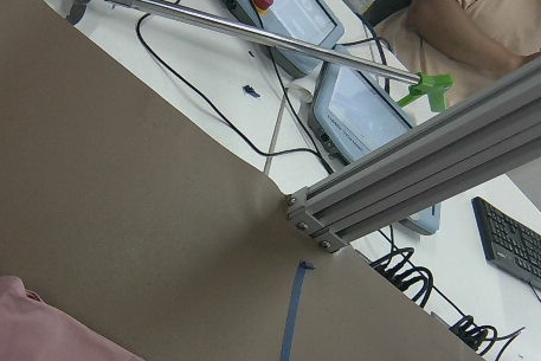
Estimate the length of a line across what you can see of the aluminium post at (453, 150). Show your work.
True size ≈ 6.4 cm
Edges: (434, 116), (473, 186)
Apparent size = √((473 - 434)² + (186 - 116)²) = 80 px
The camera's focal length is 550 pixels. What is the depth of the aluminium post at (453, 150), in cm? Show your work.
Distance = focal length · true size / apparent size = 550 · 6.4 / 80 = 44.0 cm
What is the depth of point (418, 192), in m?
0.456
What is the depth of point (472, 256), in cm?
101.7
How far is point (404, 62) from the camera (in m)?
1.347
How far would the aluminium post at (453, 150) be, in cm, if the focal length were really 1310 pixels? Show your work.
Distance = focal length · true size / apparent size = 1310 · 6.4 / 80 = 104.8 cm
